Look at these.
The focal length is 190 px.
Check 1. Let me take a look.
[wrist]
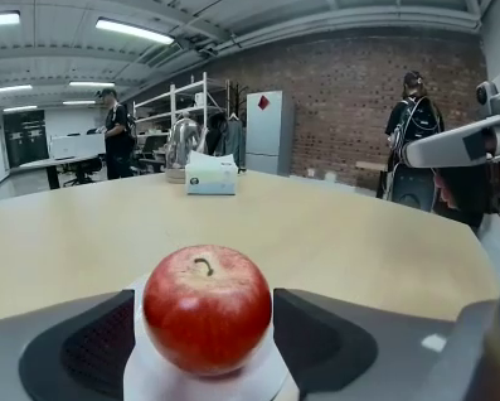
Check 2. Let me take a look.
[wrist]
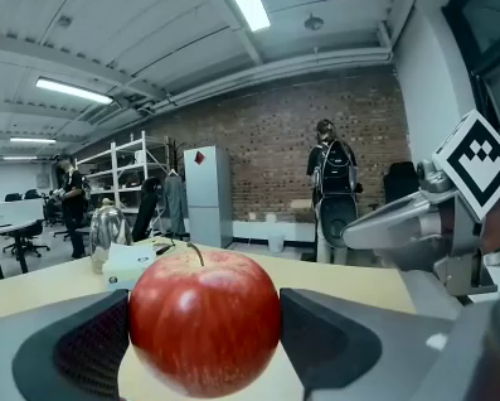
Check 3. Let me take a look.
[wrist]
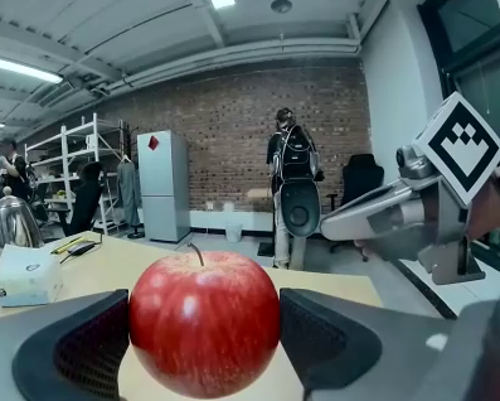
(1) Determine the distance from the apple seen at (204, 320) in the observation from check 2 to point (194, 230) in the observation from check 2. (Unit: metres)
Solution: 2.80 metres
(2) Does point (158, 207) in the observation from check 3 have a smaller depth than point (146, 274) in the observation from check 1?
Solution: No
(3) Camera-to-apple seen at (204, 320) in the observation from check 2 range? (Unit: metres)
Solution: 0.06 metres
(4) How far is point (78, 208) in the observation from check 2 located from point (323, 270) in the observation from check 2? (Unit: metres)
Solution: 2.75 metres
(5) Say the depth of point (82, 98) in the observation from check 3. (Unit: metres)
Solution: 2.50 metres
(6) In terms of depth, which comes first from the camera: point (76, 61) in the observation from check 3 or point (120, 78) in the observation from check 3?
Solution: Point (76, 61) in the observation from check 3
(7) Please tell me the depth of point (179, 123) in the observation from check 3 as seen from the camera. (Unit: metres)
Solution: 2.69 metres
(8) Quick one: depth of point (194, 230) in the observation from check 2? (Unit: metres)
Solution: 2.71 metres
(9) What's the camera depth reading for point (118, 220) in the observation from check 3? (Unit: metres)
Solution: 2.56 metres
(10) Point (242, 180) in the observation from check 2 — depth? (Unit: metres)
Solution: 3.06 metres
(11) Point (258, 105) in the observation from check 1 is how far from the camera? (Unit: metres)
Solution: 2.48 metres
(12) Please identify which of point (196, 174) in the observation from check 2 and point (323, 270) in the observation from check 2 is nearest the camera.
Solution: Point (323, 270) in the observation from check 2
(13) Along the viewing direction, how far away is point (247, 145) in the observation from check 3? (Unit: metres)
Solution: 2.67 metres
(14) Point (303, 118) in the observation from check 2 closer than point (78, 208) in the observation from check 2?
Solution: No
